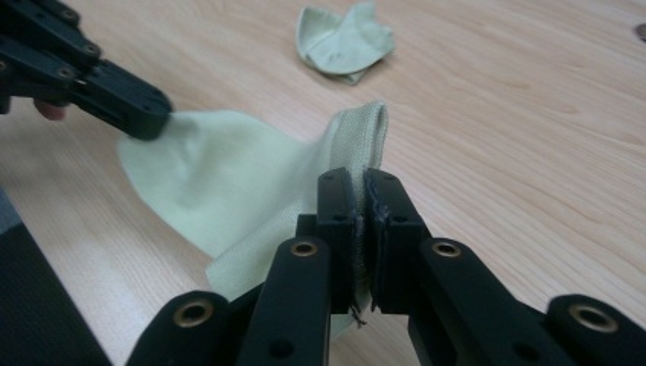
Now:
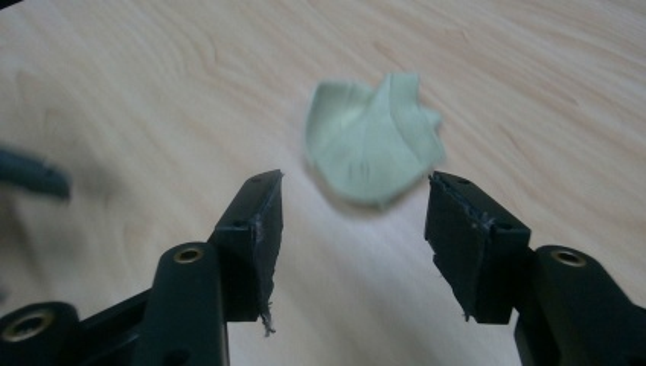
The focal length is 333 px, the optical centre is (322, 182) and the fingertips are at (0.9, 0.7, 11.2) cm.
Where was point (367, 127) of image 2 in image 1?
[341, 35]
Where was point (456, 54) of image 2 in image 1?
out of view
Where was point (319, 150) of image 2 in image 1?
[307, 50]
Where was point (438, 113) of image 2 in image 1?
[389, 28]
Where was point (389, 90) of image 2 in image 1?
[354, 12]
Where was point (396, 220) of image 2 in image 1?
[364, 89]
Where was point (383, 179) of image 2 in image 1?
[353, 61]
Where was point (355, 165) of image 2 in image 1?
[334, 55]
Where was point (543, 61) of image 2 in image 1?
[460, 3]
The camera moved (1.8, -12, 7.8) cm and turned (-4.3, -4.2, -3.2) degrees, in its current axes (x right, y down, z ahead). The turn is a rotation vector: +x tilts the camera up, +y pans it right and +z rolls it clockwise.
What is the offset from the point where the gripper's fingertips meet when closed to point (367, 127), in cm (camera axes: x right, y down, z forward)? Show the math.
Match in image 1: (341, 35)
Lens distortion: small
Corrected for the turn = (341, 35) rotated by (4.3, 4.2, 3.2) degrees = (376, 5)
Disparity in y = 5 − 127 = -122 px
Pixels from centre = 5 − 182 = -177 px
Depth = (focal length × move down − pixels from centre × move ahead) / disparity = (333 × (-12) − (-177) × 7.8) / (-122) = (-3996 − (-1380.6)) / (-122) = -2615.4 / (-122) = 21.4 cm
Right of the camera = (x − centre x) × depth / focal length = (367 − 322) × 21.4 / 333 = 2.9 cm
Down from the camera = (y − centre y) × depth / focal length = (127 − 182) × 21.4 / 333 = -3.5 cm
Offset = (right, down, depth) − fingertips = (2.9, -3.5, 21.4) − (0.9, 0.7, 11.2) = (2.0, -4.2, 10.2) cm
Between the fingers? no
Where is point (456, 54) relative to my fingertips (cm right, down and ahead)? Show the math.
Match in image 1: out of view, so can't triangulate
Estimated depth ≈ 26.5 cm
Right of the camera ≈ 10.8 cm
Down from the camera ≈ -10.3 cm
Offset = (right, down, depth) − fingertips = (10.8, -10.3, 26.5) − (0.9, 0.7, 11.2) = (9.9, -11.0, 15.3) cm
Between the fingers? no
